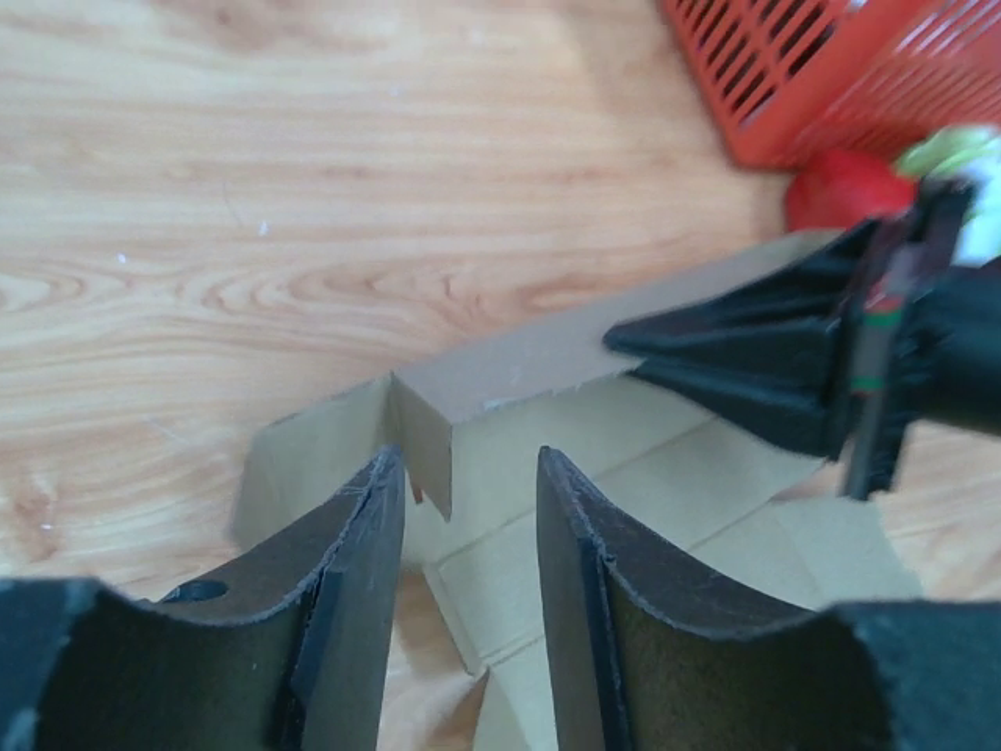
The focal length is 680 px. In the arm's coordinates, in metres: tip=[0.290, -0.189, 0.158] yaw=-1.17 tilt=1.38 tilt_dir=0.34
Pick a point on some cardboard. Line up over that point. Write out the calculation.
Cardboard: at (529, 390)
Going straight down, the gripper lands at: (360, 585)
Gap right in the image ≈ 0.041 m
Gap up in the image ≈ 0.052 m
Image right, in the arm's axes = (cos(yaw), sin(yaw)) = (cos(-1.17), sin(-1.17)) = (0.390, -0.921)
Image up, in the arm's axes = (-sin(yaw), cos(yaw)) = (0.921, 0.390)
Move = gap right · image right + gap up · image up = 0.041 · (0.390, -0.921) + 0.052 · (0.921, 0.390) = (0.064, -0.017) m
New position = tip + move = (0.290, -0.189) + (0.064, -0.017) = (0.354, -0.206) m
Distance to move = √(0.064² + (-0.017)²) = 0.066 m
Already lined up (within 0.02 m)? 0.066 ≥ 0.02, so no
